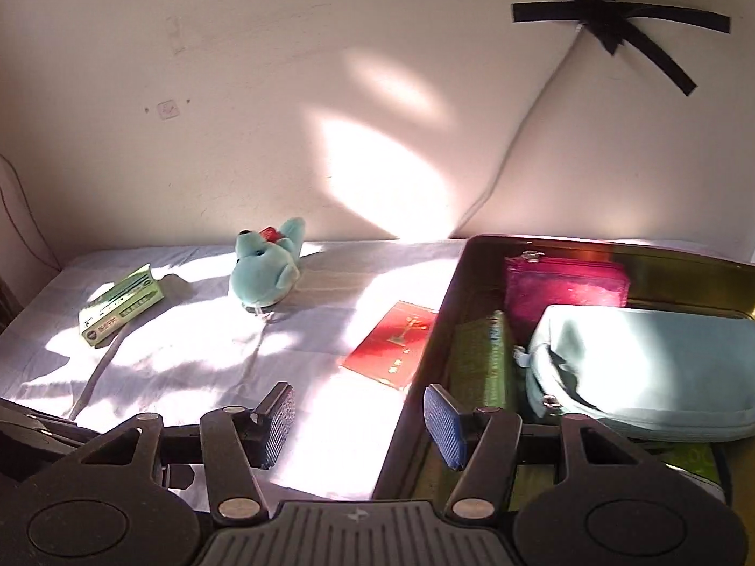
Looking through the camera, the teal plush toy is about 39 cm away.
The physical width of the teal plush toy comes out to 7 cm.
Measured in 3D, the distance from the light blue pouch located at (662, 374) to the magenta pouch located at (565, 282) is 10 cm.
Comparing how far the light blue pouch located at (662, 374) and the green box located at (121, 304) are from the camera, the nearer is the light blue pouch.
Seen from the camera, the red box located at (393, 341) lies at a depth of 32 cm.
